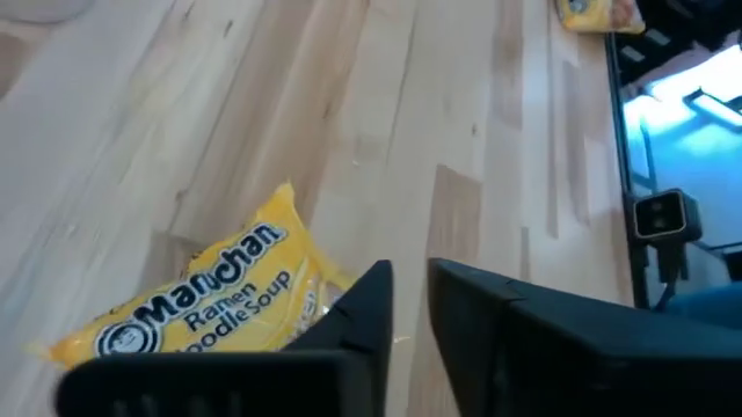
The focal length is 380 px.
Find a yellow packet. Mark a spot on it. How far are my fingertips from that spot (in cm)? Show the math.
Where the fingertips would meet: at (409, 277), depth: about 11.0 cm
Yellow packet: at (596, 19), depth: about 46.4 cm
Forward = object depth - fingertip depth = 46.4 - 11.0 = 35.4 cm
Right of the fingertips: about 26.8 cm
Down from the fingertips: about -26.1 cm
Total distance = sqrt(forward^2 + right^2 + down^2) = sqrt(35.4^2 + 26.8^2 + (-26.1)^2) = 51.5 cm
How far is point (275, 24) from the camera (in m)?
0.284
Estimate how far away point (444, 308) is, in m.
0.088
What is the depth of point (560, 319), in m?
0.052
